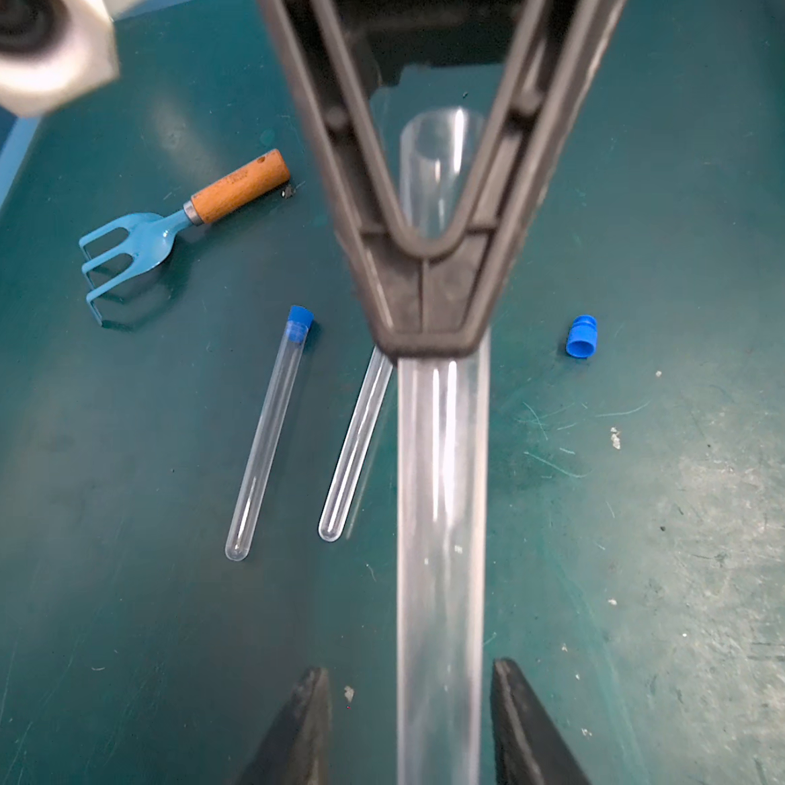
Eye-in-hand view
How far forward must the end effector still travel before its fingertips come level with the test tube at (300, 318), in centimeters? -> 23.5 cm
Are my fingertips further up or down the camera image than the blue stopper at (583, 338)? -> Down
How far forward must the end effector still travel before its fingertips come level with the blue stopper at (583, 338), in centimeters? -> 17.8 cm
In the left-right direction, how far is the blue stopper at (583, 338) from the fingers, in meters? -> 0.098 m to the right
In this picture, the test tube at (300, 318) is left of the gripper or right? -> Left
